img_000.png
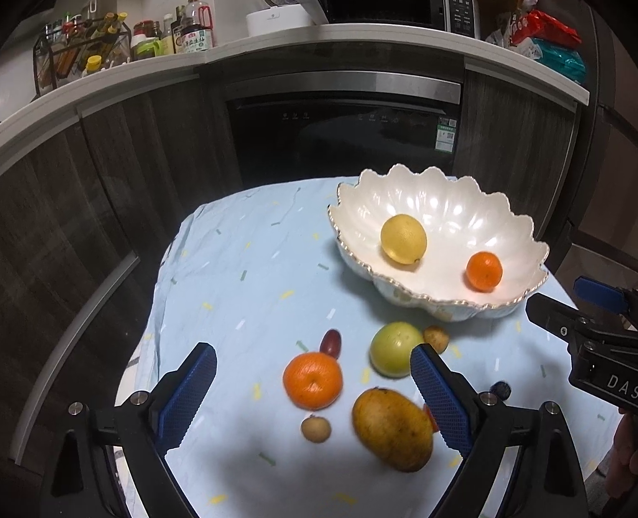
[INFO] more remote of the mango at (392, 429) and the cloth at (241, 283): cloth
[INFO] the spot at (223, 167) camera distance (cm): 69.8
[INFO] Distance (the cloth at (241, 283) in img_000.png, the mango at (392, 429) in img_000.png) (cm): 22.5
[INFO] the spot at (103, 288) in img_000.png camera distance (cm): 37.8
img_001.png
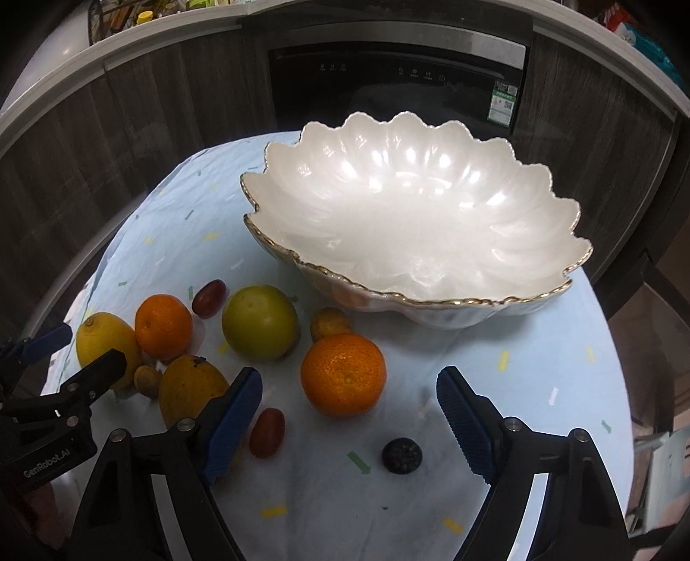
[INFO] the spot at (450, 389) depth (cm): 9.7
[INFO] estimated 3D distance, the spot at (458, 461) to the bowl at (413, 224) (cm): 19.2
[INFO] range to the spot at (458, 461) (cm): 12.0
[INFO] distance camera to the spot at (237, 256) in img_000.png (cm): 32.9
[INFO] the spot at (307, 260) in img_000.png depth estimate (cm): 32.0
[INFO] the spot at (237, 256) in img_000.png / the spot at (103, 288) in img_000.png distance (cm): 33.2
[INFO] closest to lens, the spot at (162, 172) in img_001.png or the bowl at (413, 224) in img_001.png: bowl at (413, 224) in img_001.png
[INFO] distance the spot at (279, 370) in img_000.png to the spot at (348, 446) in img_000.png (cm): 9.1
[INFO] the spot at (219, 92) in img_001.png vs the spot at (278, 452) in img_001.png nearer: spot at (278, 452) in img_001.png
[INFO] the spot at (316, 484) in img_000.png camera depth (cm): 13.4
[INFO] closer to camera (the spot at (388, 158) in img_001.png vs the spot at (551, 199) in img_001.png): spot at (551, 199) in img_001.png
